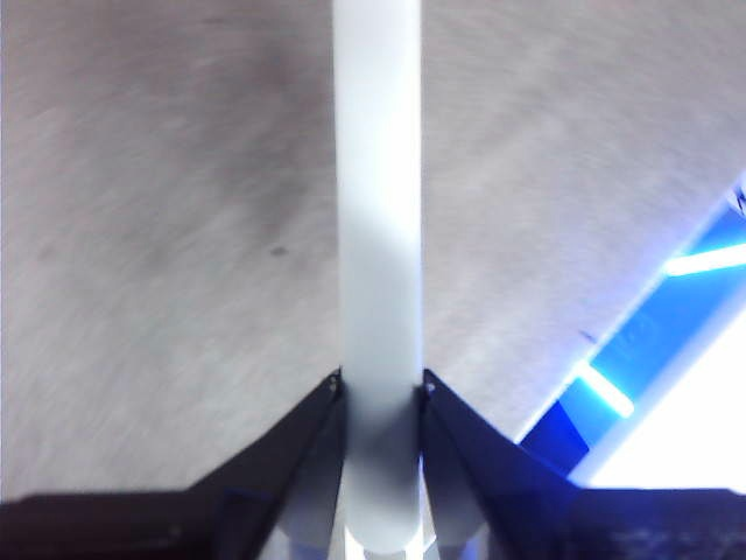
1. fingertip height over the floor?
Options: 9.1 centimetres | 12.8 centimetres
12.8 centimetres
